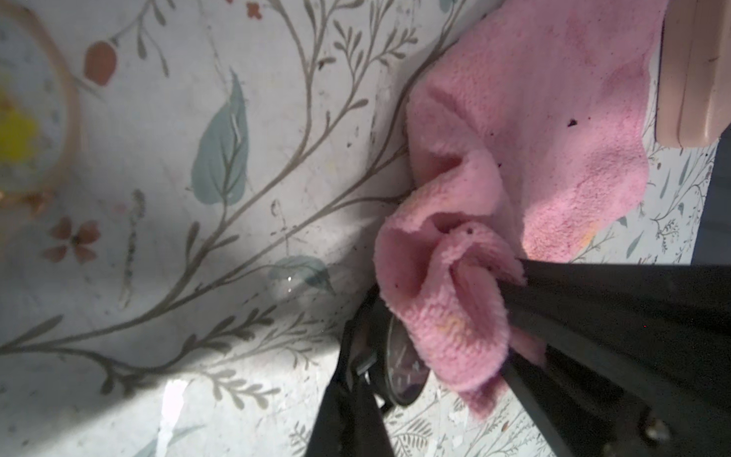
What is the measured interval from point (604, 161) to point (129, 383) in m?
0.226

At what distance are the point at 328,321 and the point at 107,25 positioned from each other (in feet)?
0.333

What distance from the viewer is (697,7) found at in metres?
0.210

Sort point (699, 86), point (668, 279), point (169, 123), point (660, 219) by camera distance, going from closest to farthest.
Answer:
point (169, 123), point (668, 279), point (699, 86), point (660, 219)

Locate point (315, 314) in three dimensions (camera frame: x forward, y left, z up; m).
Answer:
(0.120, 0.018, -0.028)

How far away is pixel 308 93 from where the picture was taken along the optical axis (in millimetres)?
97

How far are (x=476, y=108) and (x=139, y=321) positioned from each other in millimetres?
128

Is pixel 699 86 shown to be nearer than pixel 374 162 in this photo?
No

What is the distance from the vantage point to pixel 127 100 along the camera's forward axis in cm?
7.2

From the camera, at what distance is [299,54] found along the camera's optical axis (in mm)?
92

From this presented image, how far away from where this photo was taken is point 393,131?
119 millimetres

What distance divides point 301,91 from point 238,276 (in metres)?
0.055

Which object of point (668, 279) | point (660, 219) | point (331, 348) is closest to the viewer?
point (668, 279)

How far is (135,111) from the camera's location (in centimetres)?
7.3

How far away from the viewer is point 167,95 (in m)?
0.076

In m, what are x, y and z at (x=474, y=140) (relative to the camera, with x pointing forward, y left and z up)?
(0.117, -0.038, 0.029)

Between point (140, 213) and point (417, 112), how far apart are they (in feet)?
0.291

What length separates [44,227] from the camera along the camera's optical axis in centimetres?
6.9

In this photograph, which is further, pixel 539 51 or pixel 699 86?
pixel 699 86

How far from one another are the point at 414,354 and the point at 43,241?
0.351 feet

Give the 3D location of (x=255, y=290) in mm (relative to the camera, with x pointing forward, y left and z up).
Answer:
(103, 35, -18)

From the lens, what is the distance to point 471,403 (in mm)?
119

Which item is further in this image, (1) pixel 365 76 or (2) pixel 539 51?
(2) pixel 539 51
